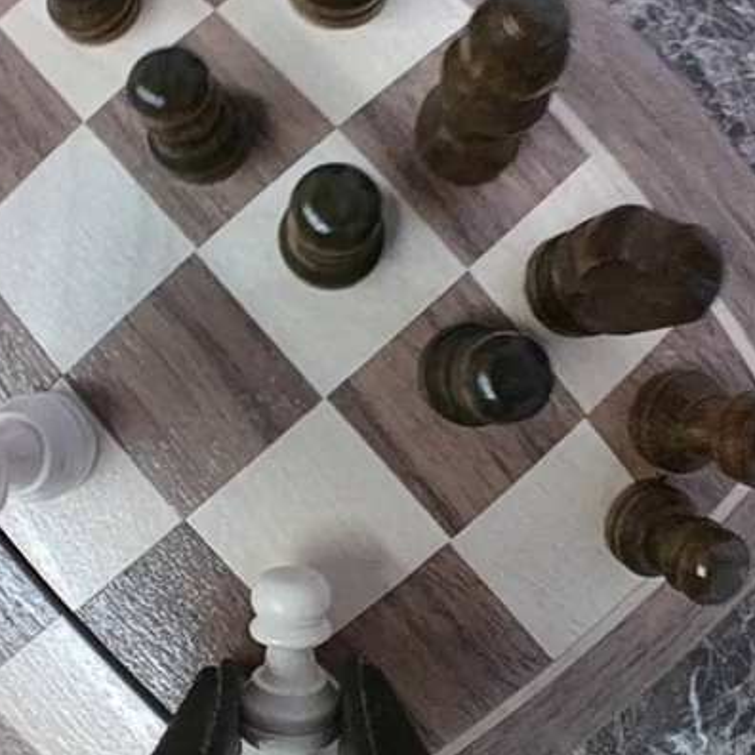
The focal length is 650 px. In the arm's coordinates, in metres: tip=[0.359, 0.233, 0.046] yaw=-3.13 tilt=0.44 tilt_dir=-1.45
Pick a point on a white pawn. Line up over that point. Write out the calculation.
White pawn: at (290, 698)
Spot straight below the gripper: (289, 693)
Gap right in the image ≈ 0.000 m
Gap up in the image ≈ 0.002 m
Image right, in the arm's axes = (cos(yaw), sin(yaw)) = (cos(-3.13), sin(-3.13)) = (-1.000, -0.012)
Image up, in the arm's axes = (-sin(yaw), cos(yaw)) = (0.012, -1.000)
Move = gap right × image right + gap up × image up = 0.000 × (-1.000, -0.012) + 0.002 × (0.012, -1.000) = (0.000, -0.002) m
Goal = tip + move = (0.359, 0.233) + (0.000, -0.002) = (0.359, 0.231) m
Distance to move = √(0.000² + (-0.002)²) = 0.002 m
Lined up before moving (within 0.02 m)? 0.002 < 0.02, so yes
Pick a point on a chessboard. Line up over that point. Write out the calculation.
Chessboard: at (10, 250)
Spot straight below the gripper: (289, 693)
Gap right in the image ≈ -0.047 m
Gap up in the image ≈ 0.071 m
Image right, in the arm's axes = (cos(yaw), sin(yaw)) = (cos(-3.13), sin(-3.13)) = (-1.000, -0.012)
Image up, in the arm's axes = (-sin(yaw), cos(yaw)) = (0.012, -1.000)
Move = gap right × image right + gap up × image up = -0.047 × (-1.000, -0.012) + 0.071 × (0.012, -1.000) = (0.048, -0.070) m
Goal = tip + move = (0.359, 0.233) + (0.048, -0.070) = (0.407, 0.163) m
Distance to move = √(0.048² + (-0.070)²) = 0.085 m
Lined up before moving (within 0.02 m)? 0.085 ≥ 0.02, so no
